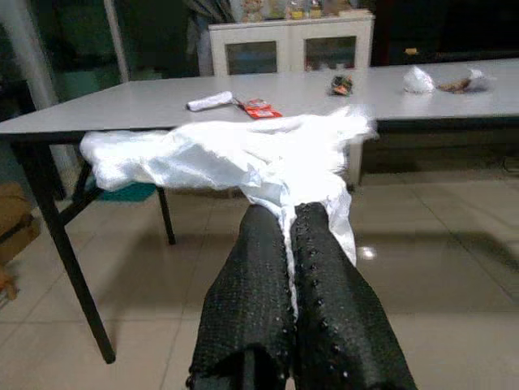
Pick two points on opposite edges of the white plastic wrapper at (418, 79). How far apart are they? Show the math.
True size ≈ 5.9 cm
Edges: (404, 79), (432, 79)
Size in the image = 432 - 404 = 28 px
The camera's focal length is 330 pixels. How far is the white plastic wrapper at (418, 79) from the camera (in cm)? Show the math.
Distance from the camera = focal length * true size / size in the image = 330 * 5.9 / 28 = 69.5 cm
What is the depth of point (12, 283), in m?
1.153
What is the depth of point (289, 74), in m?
1.101
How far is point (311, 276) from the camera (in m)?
0.063
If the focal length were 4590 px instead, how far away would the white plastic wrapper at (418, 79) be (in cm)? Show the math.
Distance from the camera = focal length * true size / size in the image = 4590 * 5.9 / 28 = 967.2 cm
